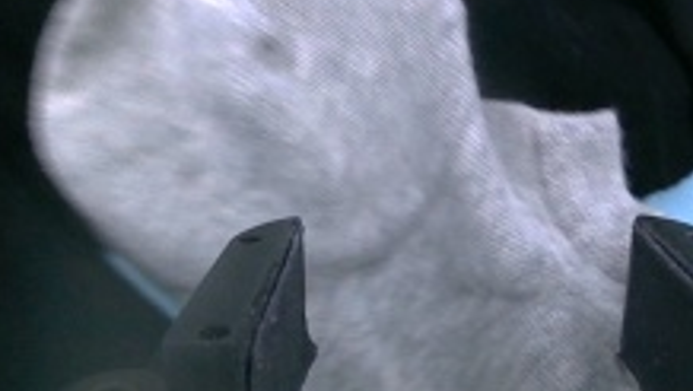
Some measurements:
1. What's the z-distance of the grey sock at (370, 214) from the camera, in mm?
100 millimetres
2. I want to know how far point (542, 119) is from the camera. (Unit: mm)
114 millimetres
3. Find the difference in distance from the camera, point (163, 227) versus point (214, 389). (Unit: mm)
32 millimetres
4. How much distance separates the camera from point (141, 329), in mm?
107 millimetres
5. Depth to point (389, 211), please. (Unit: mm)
104 millimetres
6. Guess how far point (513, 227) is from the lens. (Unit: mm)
99 millimetres
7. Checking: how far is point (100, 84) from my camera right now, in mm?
100 millimetres
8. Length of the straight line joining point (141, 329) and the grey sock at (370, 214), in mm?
39 millimetres
